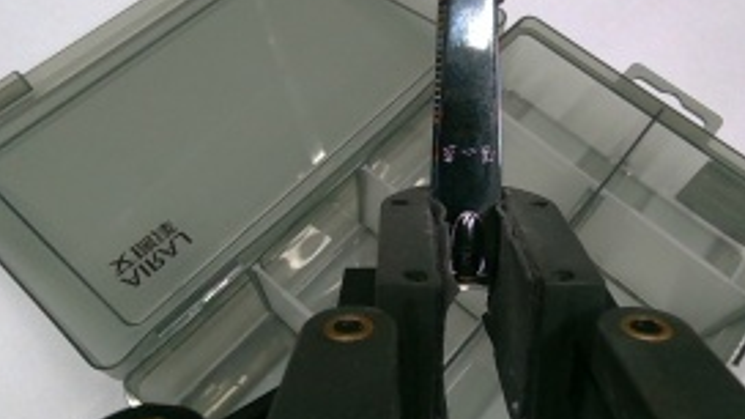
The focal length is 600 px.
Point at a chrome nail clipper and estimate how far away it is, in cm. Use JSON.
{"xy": [466, 119], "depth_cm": 11.6}
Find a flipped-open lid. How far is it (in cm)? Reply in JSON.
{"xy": [187, 151], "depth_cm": 23.3}
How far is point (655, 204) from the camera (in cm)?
25.0
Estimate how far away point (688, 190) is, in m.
0.239
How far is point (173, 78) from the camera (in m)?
0.246
